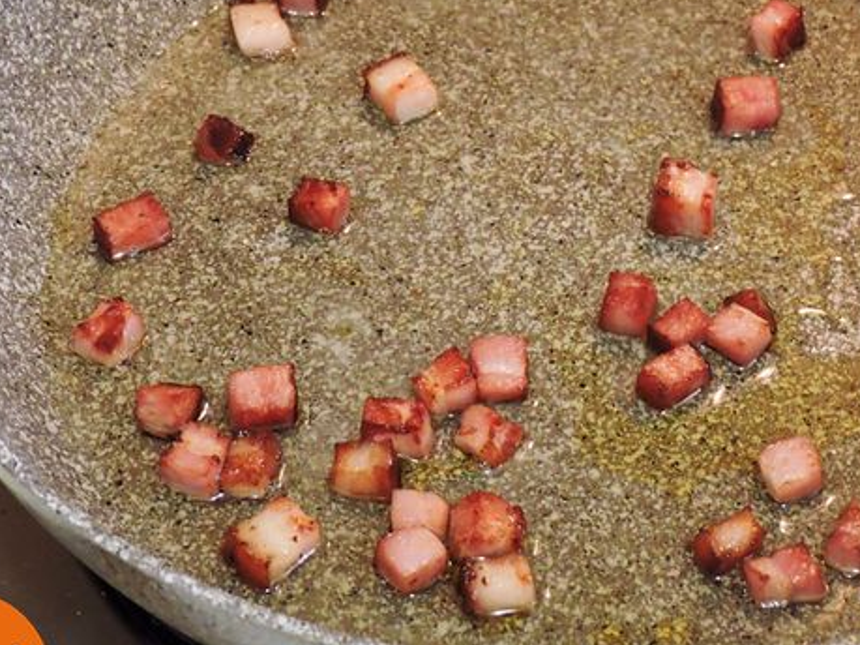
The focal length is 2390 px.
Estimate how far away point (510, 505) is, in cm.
44.6
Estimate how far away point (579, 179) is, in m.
0.51
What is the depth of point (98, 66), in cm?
52.1
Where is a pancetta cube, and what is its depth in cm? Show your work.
Pixel: (270, 542)
Edges: (235, 567), (311, 518)
Apparent span = sqrt((311 - 235)**2 + (567 - 518)**2) = 90 px
Actual span ~ 1.7 cm
Depth = focal length * actual span / apparent span = 2390 * 1.7 / 90 = 45.1 cm
